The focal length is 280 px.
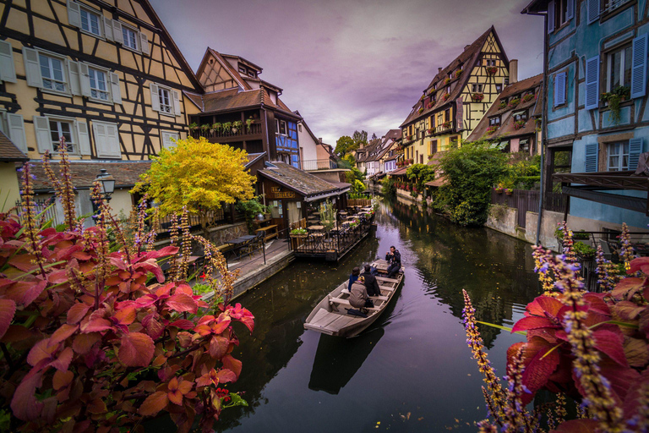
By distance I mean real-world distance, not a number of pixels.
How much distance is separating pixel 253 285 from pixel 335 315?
4856 mm

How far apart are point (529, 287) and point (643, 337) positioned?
11294 mm

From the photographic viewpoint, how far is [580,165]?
12062 mm

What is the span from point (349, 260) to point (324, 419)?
9.79m

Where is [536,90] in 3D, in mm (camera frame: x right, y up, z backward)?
(19258, 11417, -25156)

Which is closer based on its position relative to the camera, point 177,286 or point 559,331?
point 559,331

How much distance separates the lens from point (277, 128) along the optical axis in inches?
930

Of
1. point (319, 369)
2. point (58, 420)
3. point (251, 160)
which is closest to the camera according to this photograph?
point (58, 420)

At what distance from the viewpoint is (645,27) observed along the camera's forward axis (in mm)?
9203

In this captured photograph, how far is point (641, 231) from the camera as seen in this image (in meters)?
9.60

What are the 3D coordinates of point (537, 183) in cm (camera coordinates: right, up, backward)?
(1308, 199, -1695)

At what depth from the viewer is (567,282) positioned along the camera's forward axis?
1117 millimetres

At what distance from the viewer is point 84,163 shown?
14898mm

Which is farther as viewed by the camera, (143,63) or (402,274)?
(143,63)

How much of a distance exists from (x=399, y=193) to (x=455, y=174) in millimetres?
27619

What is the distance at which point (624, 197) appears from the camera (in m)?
7.55

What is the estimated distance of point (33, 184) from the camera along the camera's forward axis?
65.6 inches

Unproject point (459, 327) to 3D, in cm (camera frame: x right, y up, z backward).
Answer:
(398, -328, -816)

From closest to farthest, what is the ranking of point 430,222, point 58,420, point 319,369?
1. point 58,420
2. point 319,369
3. point 430,222

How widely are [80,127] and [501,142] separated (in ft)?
107

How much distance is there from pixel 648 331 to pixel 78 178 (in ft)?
56.4

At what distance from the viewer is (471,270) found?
12.6 m
